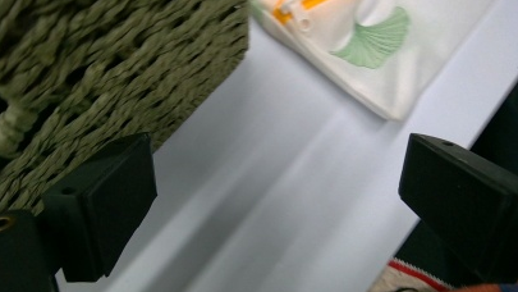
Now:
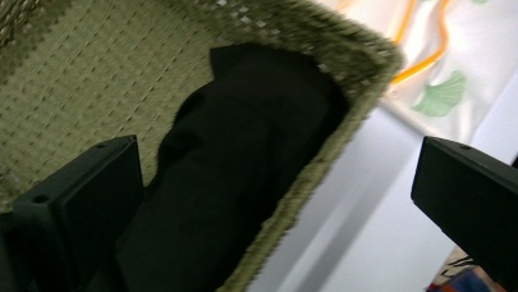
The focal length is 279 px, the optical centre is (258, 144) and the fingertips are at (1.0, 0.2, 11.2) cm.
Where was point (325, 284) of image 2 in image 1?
out of view
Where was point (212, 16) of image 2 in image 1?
out of view
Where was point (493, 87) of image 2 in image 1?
[450, 39]
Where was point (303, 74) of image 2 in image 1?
out of view
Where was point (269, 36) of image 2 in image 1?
out of view
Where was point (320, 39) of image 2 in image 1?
out of view
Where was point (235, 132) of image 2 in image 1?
out of view
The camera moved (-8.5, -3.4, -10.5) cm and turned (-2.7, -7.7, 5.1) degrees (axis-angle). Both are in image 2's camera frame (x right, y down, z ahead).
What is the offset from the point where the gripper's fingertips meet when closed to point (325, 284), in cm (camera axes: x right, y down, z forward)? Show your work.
Same point in image 1: out of view, so can't triangulate
Estimated depth ≈ 24.1 cm
Right of the camera = (x − centre x) × depth / focal length = (325 − 258) × 24.1 / 279 = 5.8 cm
Down from the camera = (y − centre y) × depth / focal length = (284 − 144) × 24.1 / 279 = 12.1 cm
From the fingertips = (right, down, depth) − fingertips = (5.8, 12.1, 24.1) − (1.0, 0.2, 11.2) = (4.8, 11.9, 12.9) cm
Would the fingertips close on that exact spot? no
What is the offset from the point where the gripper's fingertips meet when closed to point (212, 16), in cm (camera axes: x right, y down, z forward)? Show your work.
Same point in image 1: out of view, so can't triangulate
Estimated depth ≈ 27.8 cm
Right of the camera = (x − centre x) × depth / focal length = (212 − 258) × 27.8 / 279 = -4.6 cm
Down from the camera = (y − centre y) × depth / focal length = (16 − 144) × 27.8 / 279 = -12.8 cm
From the fingertips = (right, down, depth) − fingertips = (-4.6, -12.8, 27.8) − (1.0, 0.2, 11.2) = (-5.6, -13.0, 16.6) cm
Would the fingertips close on that exact spot? no
